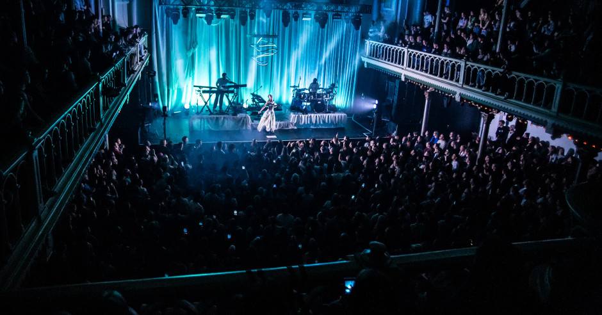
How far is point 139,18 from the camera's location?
1791 cm

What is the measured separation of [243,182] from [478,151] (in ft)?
26.5

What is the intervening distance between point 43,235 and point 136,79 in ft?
29.7

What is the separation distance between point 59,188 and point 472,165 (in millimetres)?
10068

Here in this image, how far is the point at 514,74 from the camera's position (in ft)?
34.7

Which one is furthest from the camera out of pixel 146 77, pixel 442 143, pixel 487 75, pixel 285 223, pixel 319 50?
pixel 319 50

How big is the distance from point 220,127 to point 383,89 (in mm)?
8270

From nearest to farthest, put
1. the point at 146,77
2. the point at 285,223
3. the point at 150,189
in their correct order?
the point at 285,223 < the point at 150,189 < the point at 146,77

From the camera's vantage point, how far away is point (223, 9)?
651 inches

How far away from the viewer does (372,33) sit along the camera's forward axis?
63.8ft

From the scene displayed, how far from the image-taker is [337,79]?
68.5 feet

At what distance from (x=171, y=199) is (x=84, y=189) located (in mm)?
1433

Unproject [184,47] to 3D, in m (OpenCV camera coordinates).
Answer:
(-5.29, -4.97, 19.03)

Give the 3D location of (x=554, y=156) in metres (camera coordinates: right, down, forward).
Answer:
(7.85, -0.03, 13.01)

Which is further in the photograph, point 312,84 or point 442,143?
point 312,84

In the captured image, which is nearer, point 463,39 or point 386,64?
point 463,39

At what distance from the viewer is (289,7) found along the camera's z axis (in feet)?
56.3

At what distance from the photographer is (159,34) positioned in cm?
1814

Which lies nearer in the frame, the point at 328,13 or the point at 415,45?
the point at 415,45

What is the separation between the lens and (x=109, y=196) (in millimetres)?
6664

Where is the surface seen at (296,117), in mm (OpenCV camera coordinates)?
(-171, -1644, 17281)

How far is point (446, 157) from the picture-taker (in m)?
11.9

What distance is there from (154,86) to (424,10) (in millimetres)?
12277
